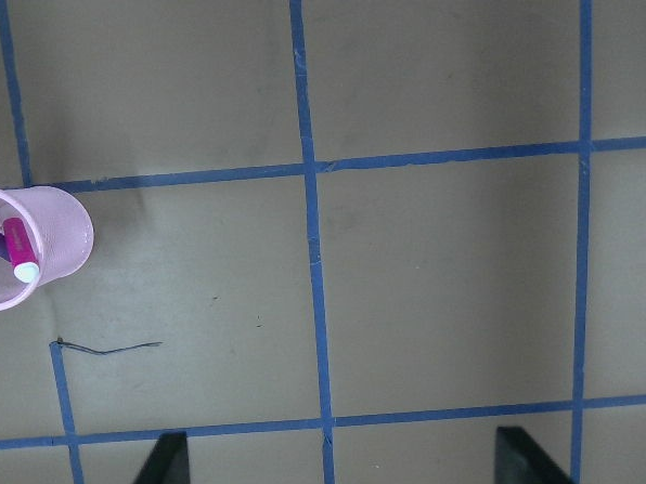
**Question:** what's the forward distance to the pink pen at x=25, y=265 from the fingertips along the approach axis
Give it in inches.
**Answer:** 7.1

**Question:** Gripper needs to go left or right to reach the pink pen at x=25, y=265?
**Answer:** left

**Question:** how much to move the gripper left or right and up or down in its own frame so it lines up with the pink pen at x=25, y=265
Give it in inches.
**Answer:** 7.8 to the left / 1.3 up

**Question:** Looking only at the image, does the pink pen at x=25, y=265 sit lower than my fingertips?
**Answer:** no

